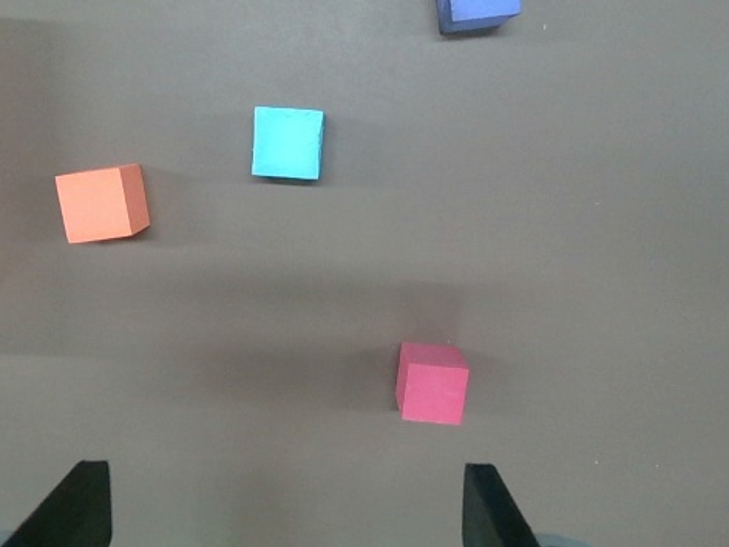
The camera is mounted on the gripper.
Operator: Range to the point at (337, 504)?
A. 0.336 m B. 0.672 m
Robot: B.
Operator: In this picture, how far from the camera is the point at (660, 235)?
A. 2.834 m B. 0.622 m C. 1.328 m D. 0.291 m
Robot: B.
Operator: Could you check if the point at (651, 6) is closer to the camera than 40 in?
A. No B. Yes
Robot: B.
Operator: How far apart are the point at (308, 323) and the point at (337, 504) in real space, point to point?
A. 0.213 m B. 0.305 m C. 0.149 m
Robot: A.
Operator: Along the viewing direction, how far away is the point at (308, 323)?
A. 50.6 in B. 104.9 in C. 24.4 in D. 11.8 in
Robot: C.
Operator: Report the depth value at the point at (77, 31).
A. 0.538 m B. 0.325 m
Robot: A.
